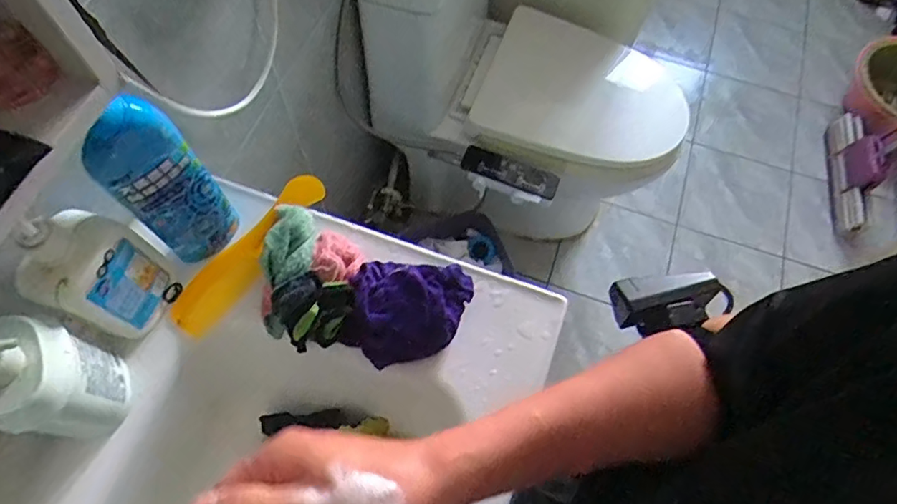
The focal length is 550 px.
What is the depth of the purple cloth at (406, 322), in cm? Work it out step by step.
Edges: (343, 320), (460, 320)
Real span ≈ 11.5 cm
Apparent span = 460 - 343 = 117 px
Distance = focal length × real span / apparent span = 550 × 11.5 / 117 = 54.1 cm
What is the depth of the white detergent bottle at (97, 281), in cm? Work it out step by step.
Edges: (17, 237), (173, 300)
Real span ≈ 14.7 cm
Apparent span = √((173 - 17)² + (300 - 237)²) = 168 px
Distance = focal length × real span / apparent span = 550 × 14.7 / 168 = 48.1 cm
